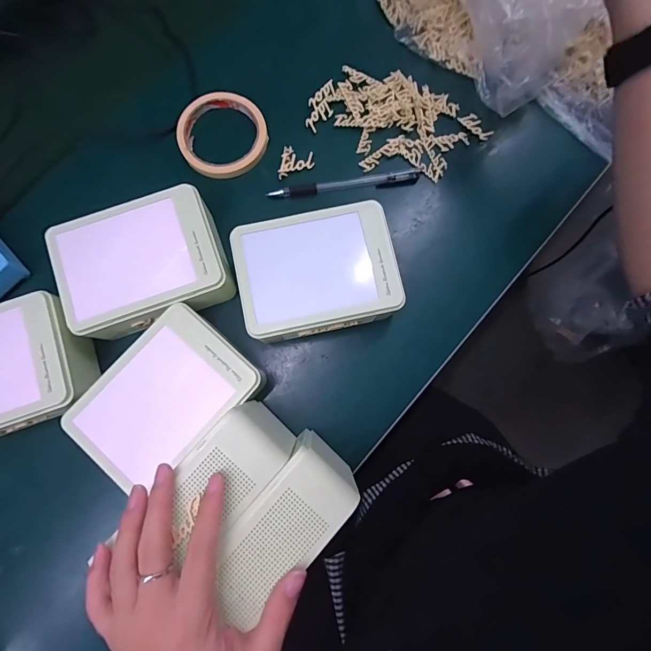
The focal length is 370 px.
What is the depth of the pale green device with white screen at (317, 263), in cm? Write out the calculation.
Endpoints: (238, 288), (396, 256)
Real size ≈ 14.8 cm
Apparent size = √((396 - 238)² + (288 - 256)²) = 161 px
Distance = focal length × real size / apparent size = 370 × 14.8 / 161 = 34.0 cm
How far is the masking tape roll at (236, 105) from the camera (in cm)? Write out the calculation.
Endpoints: (175, 136), (269, 137)
Real size ≈ 9.9 cm
Apparent size = √((269 - 175)² + (137 - 136)²) = 94 px
Distance = focal length × real size / apparent size = 370 × 9.9 / 94 = 39.0 cm
